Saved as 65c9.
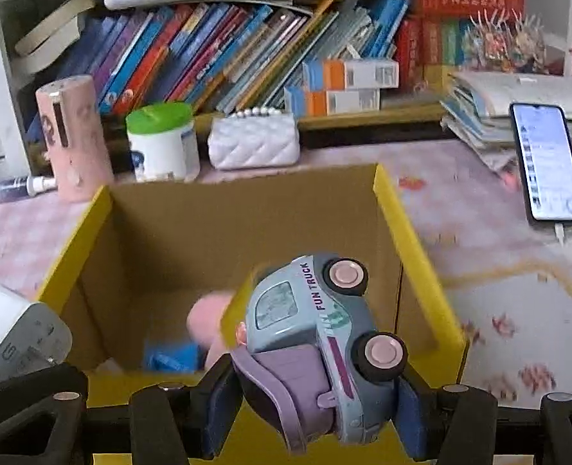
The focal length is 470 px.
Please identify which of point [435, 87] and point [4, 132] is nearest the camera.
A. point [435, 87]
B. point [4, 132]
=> B
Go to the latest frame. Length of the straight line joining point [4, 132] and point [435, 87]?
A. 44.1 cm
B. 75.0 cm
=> B
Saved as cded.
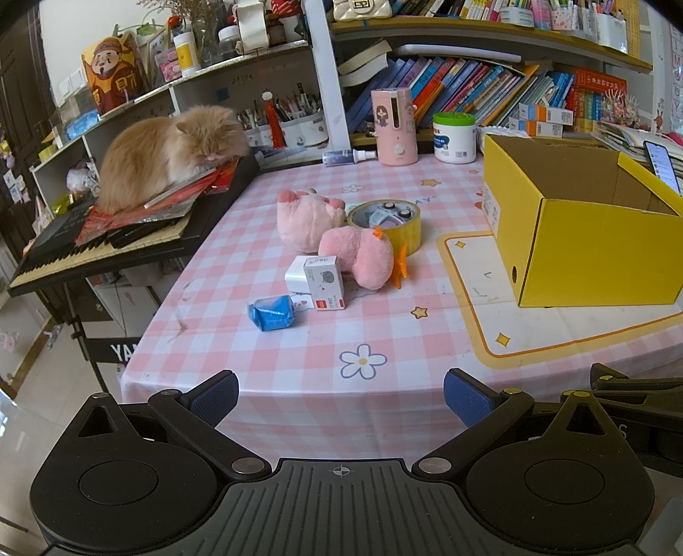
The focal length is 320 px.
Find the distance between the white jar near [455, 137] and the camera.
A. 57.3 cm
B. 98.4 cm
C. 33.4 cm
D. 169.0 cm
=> A
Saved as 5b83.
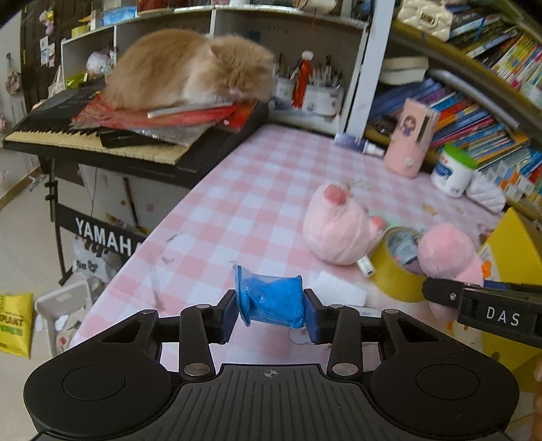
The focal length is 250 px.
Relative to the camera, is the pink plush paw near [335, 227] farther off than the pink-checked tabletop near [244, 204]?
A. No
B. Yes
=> A
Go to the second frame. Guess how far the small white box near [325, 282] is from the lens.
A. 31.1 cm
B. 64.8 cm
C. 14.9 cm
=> A
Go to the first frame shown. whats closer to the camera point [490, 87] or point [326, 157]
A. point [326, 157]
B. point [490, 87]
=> B
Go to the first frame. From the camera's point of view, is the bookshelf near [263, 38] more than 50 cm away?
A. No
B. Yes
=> B
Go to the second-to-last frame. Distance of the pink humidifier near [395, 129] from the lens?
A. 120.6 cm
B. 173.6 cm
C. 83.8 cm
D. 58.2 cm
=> D
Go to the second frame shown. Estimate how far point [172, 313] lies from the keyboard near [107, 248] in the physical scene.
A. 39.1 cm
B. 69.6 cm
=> A
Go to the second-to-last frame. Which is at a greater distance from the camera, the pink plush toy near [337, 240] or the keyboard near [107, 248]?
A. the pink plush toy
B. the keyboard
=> B
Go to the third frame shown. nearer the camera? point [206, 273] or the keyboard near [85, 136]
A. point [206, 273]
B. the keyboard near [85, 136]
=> A
